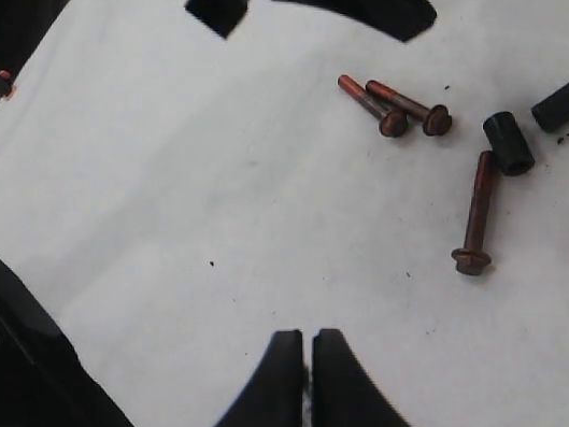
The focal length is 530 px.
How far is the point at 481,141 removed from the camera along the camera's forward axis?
1.063 ft

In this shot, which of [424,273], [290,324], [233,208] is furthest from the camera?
[233,208]

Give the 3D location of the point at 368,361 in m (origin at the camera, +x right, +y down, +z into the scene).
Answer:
(0.049, 0.086, 0.307)

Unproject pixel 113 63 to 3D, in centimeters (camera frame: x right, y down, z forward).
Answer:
(-18.1, -15.8, 56.8)

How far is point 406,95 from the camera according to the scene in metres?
0.36

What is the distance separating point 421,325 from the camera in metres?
0.30

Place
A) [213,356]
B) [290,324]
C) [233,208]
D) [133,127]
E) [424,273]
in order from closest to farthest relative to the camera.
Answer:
[290,324] < [424,273] < [213,356] < [233,208] < [133,127]

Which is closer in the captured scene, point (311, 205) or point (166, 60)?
point (311, 205)

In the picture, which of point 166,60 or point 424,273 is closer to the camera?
point 424,273

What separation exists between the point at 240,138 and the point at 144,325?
0.537ft

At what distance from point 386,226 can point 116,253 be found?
239 millimetres

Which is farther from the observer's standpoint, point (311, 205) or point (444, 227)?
point (311, 205)

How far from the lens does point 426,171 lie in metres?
0.34

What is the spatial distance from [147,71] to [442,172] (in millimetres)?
332

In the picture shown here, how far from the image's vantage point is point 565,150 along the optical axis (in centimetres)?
29.6

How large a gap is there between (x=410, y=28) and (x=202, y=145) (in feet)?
0.87

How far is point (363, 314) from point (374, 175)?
9.4 centimetres

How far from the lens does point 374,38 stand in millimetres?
400

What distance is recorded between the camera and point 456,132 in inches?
13.18

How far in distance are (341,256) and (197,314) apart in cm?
11.7

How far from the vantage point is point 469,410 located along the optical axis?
27.0cm

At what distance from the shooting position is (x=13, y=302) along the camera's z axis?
49.8 cm

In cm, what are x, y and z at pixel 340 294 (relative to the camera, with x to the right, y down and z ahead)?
(3.5, 5.1, 33.2)
